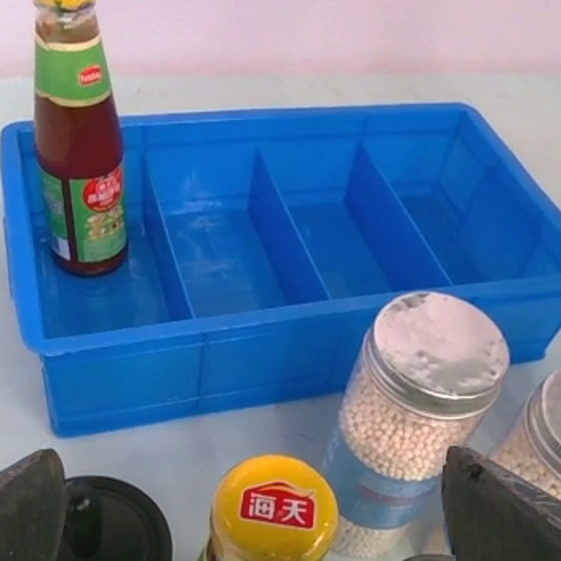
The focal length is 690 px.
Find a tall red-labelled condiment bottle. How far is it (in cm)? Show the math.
Position in the image: (80, 151)
Opposite edges: (35, 138), (120, 134)
Apparent size = sqrt((120 - 35)**2 + (138 - 134)**2) = 85 px
Actual size ~ 4.8 cm
Depth = focal length * actual size / apparent size = 690 * 4.8 / 85 = 39.0 cm
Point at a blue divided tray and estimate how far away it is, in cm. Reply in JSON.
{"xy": [310, 210], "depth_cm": 55.0}
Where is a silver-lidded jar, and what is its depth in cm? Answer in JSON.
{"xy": [433, 362], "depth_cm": 26.9}
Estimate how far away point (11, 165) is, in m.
0.41
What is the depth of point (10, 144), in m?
0.42
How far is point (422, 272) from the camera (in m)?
0.46
